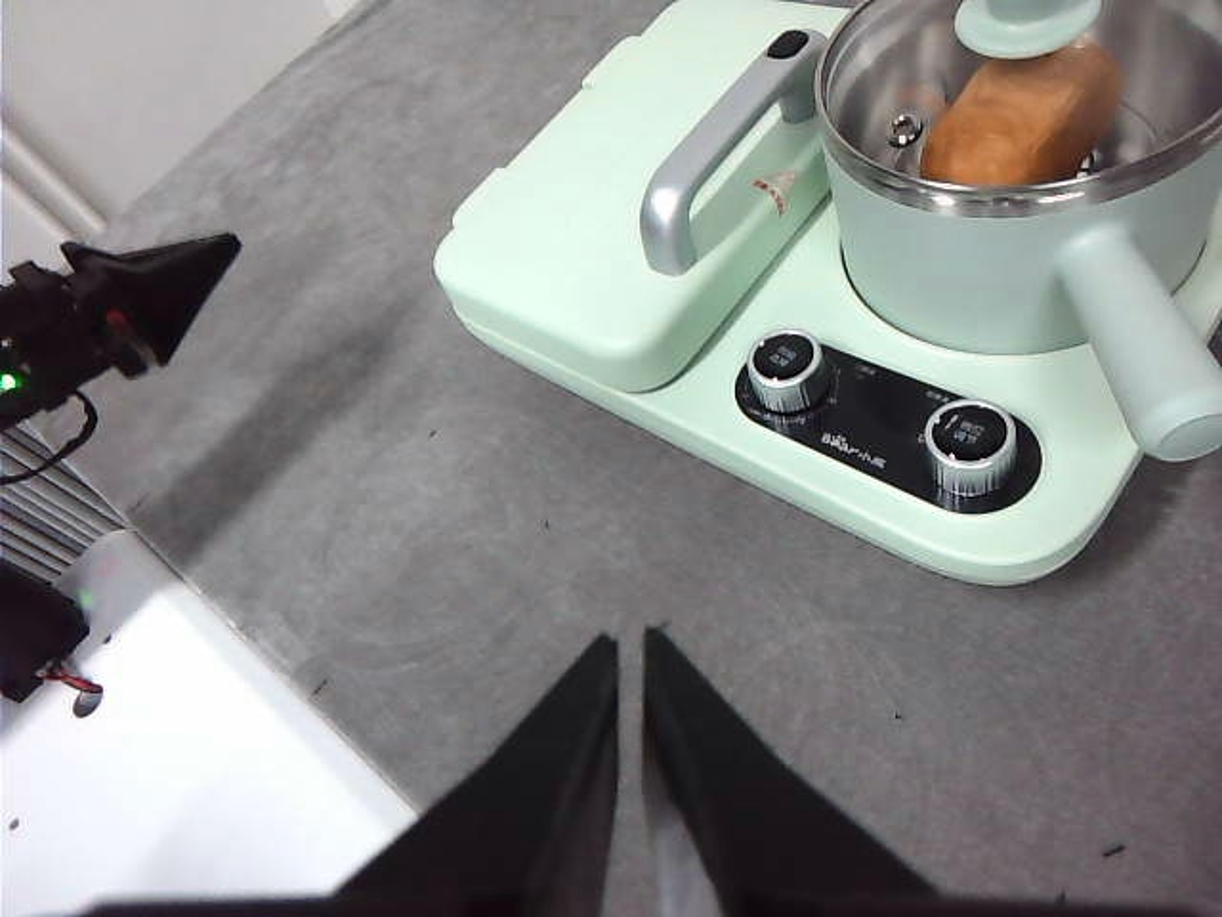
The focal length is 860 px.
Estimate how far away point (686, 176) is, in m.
0.39
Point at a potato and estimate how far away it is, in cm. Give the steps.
Position in the image: (1007, 115)
Edge pixels: (927, 141), (1119, 99)
Apparent size = √((1119 - 927)² + (141 - 99)²) = 197 px
Real size ≈ 7.5 cm
Distance from the camera = focal length × real size / apparent size = 860 × 7.5 / 197 = 32.7 cm
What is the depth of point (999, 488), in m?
0.34
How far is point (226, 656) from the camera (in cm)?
48.2
